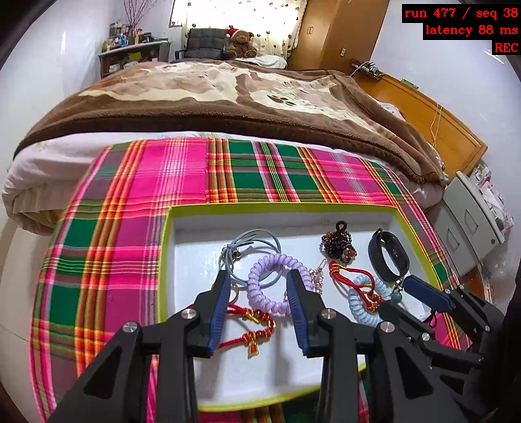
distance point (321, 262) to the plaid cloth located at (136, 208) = 195 millimetres
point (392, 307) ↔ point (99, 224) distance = 270 millimetres
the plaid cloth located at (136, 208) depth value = 181 millimetres
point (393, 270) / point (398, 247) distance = 29 millimetres
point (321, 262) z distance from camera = 184 millimetres
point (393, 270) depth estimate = 197 millimetres
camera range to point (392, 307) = 114 millimetres
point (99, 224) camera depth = 157 millimetres
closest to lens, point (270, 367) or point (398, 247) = point (270, 367)
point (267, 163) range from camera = 271 millimetres
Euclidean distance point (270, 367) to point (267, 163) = 243 millimetres
